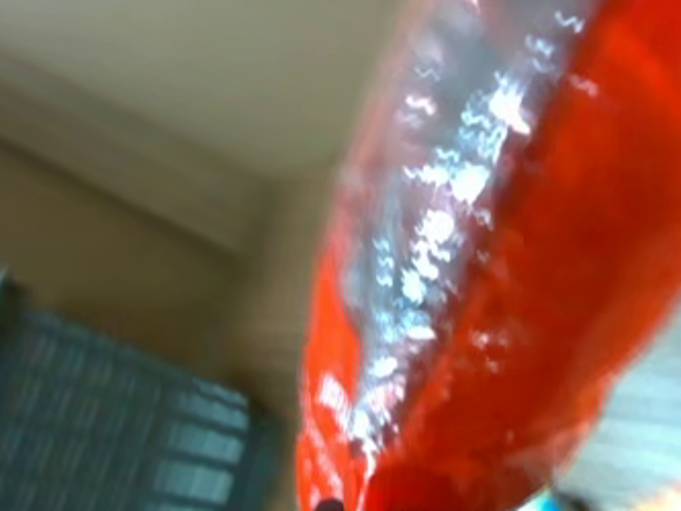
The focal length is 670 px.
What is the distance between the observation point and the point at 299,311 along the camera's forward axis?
70.8 centimetres

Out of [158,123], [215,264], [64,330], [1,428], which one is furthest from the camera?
[215,264]

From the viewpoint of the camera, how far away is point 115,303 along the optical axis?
895mm

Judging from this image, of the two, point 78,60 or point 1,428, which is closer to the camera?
point 1,428

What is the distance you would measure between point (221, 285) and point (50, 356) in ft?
1.449

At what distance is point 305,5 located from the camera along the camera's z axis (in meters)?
0.527

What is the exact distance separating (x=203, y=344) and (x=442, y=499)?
0.879 m

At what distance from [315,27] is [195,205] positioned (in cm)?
45.8

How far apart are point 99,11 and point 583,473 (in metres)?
0.579

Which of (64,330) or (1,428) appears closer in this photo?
(1,428)

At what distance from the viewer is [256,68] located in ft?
2.139

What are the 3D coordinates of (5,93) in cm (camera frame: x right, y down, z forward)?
(-41.2, -20.0, 85.7)

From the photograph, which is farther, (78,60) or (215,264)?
(215,264)

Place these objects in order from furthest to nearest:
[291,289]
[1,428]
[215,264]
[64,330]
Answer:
[215,264] → [291,289] → [64,330] → [1,428]

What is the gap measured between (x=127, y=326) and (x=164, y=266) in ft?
0.307

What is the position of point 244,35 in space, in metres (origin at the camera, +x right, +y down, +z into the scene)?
(-0.083, -0.194, 0.603)

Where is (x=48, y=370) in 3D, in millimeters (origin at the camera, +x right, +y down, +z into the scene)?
(-223, 89, 520)

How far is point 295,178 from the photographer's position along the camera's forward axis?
2.864 ft

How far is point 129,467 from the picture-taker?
21.52 inches

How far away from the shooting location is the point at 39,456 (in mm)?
510

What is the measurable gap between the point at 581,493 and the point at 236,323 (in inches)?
23.19

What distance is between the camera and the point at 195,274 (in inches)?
37.21

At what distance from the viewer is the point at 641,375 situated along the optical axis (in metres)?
0.327
